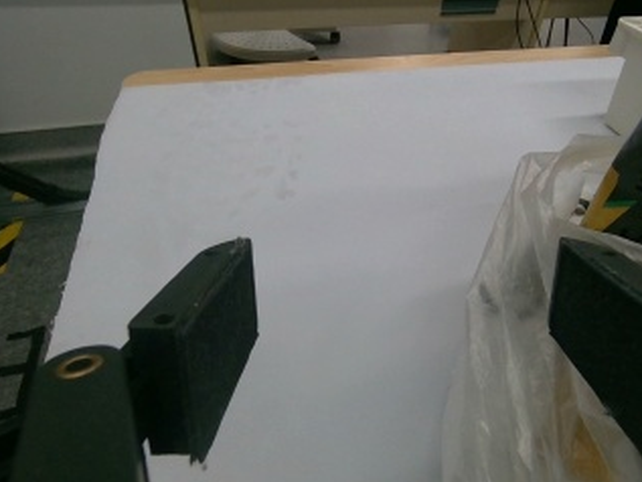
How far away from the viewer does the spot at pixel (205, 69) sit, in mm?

466 mm

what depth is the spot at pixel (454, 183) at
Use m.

0.302 m

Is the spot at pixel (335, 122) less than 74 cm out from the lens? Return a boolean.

true

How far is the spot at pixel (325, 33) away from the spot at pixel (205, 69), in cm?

187.6 cm

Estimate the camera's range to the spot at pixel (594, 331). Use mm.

80 mm

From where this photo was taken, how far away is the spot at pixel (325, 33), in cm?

214.0 cm

